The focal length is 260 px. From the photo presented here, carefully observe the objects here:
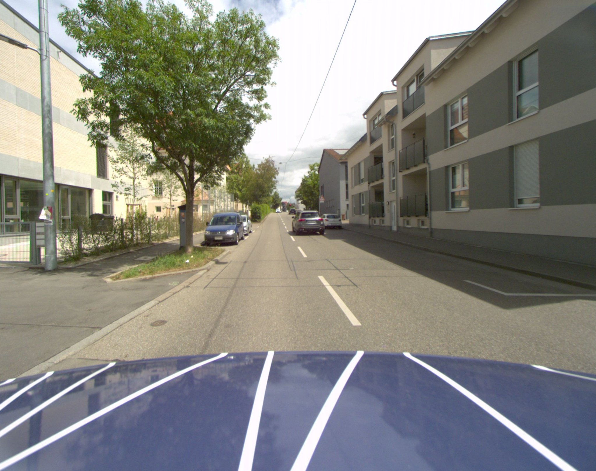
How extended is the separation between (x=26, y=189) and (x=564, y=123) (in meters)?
26.0

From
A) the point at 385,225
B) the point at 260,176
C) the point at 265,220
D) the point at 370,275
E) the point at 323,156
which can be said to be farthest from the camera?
the point at 323,156

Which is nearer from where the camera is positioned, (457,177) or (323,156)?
(457,177)

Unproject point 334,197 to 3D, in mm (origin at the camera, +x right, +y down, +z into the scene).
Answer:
(5898, -6619, 46148)

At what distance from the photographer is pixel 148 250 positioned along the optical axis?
1142 cm

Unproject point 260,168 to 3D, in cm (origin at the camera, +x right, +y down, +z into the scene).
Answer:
(-575, -981, 3809)

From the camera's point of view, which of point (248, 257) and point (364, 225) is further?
point (364, 225)

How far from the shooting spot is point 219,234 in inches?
514

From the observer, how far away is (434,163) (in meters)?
13.8

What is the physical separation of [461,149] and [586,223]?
547 cm

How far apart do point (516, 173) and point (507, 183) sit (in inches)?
15.3

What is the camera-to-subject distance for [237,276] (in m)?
7.33

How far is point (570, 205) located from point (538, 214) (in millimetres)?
921

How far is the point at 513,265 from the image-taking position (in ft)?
28.1

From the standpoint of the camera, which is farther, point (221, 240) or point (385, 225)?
point (385, 225)

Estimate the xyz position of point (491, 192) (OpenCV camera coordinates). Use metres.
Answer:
(7.08, -1.64, 10.57)

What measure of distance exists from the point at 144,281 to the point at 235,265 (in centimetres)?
308

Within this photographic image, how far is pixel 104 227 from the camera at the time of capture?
8.72m

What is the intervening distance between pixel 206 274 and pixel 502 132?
11.1 m

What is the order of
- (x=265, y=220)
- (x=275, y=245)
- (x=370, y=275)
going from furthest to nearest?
1. (x=265, y=220)
2. (x=275, y=245)
3. (x=370, y=275)

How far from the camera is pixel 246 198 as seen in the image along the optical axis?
43.7m

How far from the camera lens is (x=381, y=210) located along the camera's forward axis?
803 inches

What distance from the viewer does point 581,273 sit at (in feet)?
24.3
